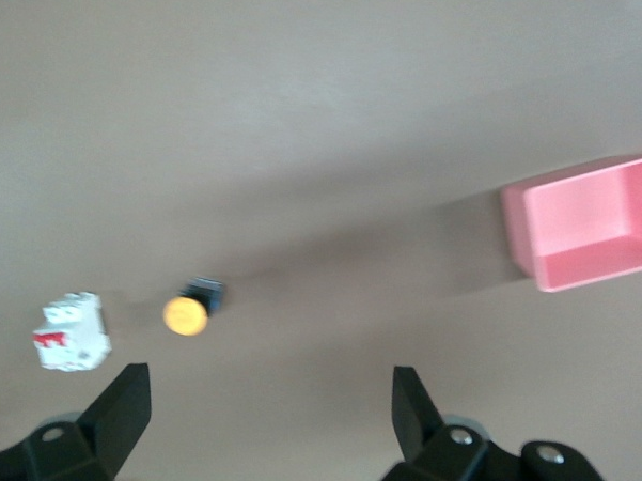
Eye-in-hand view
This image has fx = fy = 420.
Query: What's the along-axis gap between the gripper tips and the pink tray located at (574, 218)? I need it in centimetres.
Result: 30.1 centimetres
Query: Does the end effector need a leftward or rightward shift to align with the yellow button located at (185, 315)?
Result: left
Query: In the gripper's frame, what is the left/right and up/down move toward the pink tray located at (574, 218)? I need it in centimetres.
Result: 31.9 centimetres right and 3.3 centimetres up
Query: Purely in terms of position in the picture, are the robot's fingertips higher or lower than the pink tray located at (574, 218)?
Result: lower
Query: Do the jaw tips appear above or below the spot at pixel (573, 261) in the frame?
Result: below
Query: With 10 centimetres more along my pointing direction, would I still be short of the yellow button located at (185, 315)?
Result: yes
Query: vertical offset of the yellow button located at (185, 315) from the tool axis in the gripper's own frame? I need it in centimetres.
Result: 5.7 centimetres down
